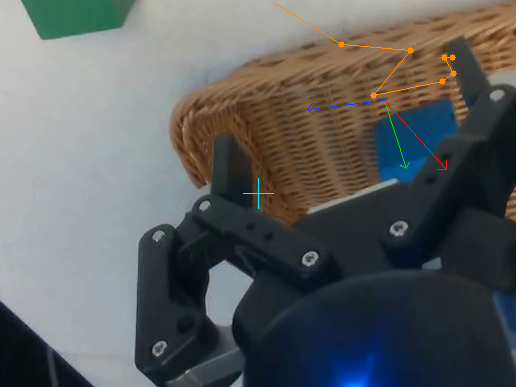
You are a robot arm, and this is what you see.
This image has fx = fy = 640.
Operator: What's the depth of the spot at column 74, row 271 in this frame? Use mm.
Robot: approximately 592 mm
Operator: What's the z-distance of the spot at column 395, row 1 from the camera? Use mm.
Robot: approximately 380 mm
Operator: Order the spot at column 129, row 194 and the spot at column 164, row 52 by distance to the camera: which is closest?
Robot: the spot at column 164, row 52
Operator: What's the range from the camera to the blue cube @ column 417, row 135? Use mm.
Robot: approximately 394 mm
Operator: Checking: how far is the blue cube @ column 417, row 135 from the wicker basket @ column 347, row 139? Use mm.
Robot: approximately 57 mm
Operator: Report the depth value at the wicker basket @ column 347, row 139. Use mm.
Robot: approximately 437 mm
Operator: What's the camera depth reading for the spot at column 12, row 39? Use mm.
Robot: approximately 424 mm
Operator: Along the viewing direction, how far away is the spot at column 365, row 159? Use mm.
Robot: approximately 448 mm
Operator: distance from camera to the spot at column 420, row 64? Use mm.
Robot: approximately 394 mm
